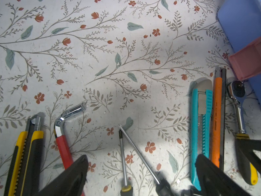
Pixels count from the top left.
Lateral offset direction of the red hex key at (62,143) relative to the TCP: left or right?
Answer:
Left
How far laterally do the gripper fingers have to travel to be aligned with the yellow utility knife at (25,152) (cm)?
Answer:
Left: 16.5cm
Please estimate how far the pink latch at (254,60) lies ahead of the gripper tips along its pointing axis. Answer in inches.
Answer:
4.8in
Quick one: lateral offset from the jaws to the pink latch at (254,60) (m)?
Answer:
Right: 0.185m
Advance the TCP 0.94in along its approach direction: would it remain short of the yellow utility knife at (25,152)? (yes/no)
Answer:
Yes
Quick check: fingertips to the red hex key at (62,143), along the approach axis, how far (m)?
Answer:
0.056m
